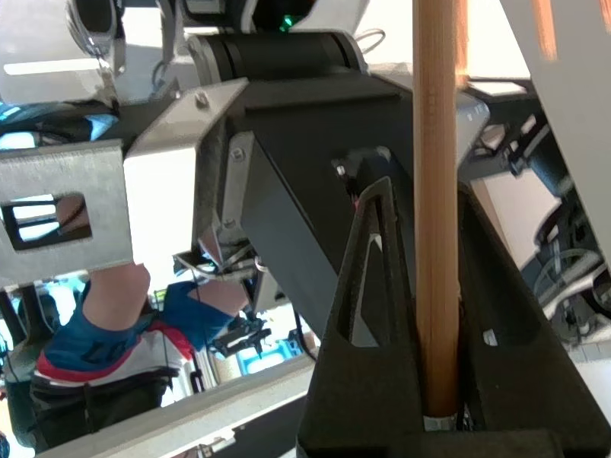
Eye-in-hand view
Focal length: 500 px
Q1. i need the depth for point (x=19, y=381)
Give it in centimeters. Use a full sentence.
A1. The distance from the camera to point (x=19, y=381) is 141.0 cm.

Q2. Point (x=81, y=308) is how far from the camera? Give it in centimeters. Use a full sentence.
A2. Seen from the camera, point (x=81, y=308) lies at a depth of 124.6 cm.

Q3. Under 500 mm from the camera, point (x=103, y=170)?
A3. yep

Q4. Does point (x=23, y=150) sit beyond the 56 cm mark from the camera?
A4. nope

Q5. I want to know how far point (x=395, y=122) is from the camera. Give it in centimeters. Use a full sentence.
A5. Relative to the camera, point (x=395, y=122) sits at a depth of 43.2 cm.

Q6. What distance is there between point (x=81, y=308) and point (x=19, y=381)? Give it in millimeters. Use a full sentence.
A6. Taking depth into account, point (x=81, y=308) and point (x=19, y=381) are 351 mm apart.

